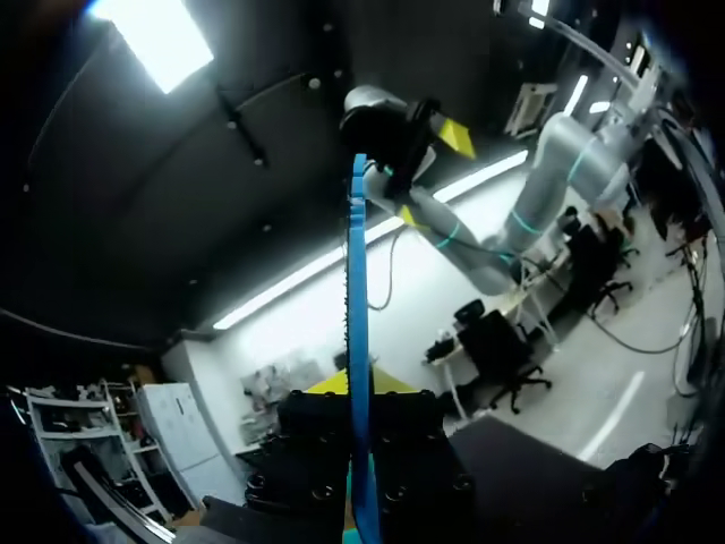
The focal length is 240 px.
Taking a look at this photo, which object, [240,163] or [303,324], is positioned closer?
[240,163]

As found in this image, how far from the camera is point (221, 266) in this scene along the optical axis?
9.872ft

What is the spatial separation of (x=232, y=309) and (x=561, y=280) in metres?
4.808

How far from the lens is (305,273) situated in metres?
3.010

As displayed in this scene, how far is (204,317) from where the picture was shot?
2.950 m

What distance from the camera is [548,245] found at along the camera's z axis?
2.997 metres

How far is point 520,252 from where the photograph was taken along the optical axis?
1.636 ft

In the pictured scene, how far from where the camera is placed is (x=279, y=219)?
9.766 ft

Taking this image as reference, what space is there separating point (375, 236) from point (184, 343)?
3.233 meters

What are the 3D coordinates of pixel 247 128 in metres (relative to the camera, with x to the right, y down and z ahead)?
(-1.037, -1.341, 1.655)

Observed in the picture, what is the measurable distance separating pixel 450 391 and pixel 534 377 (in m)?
1.086

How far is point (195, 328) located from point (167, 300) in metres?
0.633

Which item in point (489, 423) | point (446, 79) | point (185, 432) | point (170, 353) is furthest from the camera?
point (170, 353)

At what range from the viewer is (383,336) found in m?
3.021

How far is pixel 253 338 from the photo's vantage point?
3.275 m

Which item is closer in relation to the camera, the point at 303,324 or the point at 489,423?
the point at 489,423

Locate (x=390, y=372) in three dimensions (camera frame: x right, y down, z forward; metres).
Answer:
(0.342, 1.189, 2.857)
